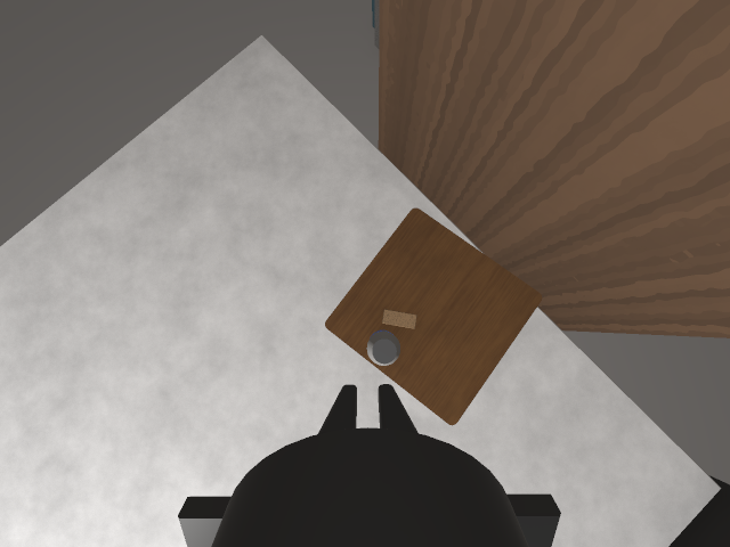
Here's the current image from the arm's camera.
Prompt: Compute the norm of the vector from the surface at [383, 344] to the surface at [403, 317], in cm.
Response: 12

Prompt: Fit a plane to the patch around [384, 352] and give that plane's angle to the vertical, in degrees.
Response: 90

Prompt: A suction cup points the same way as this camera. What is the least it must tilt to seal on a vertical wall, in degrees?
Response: 81

